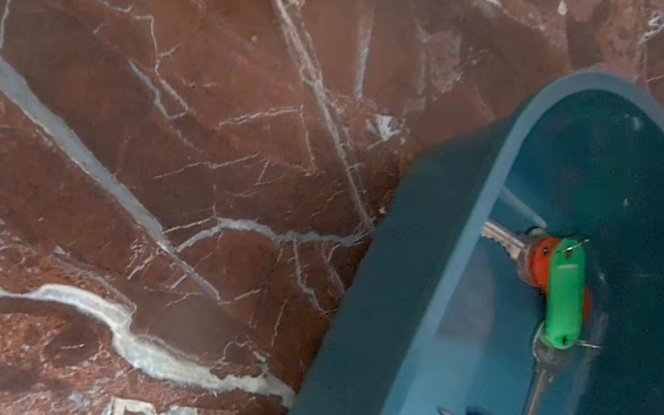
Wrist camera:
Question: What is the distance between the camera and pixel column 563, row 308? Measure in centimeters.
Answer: ~26.1 cm.

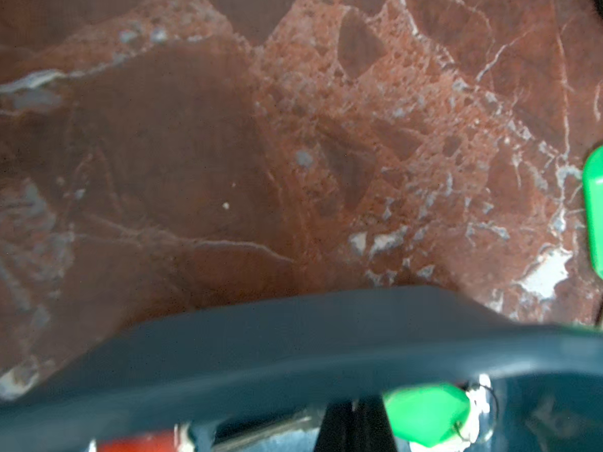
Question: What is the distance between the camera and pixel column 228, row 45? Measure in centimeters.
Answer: ~10.3 cm.

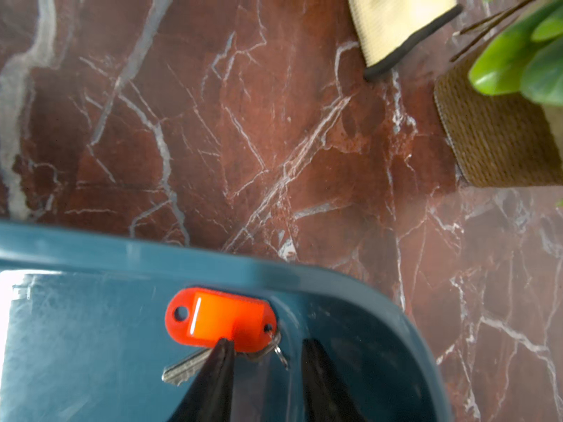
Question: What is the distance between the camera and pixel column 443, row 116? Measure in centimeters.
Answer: ~16.4 cm.

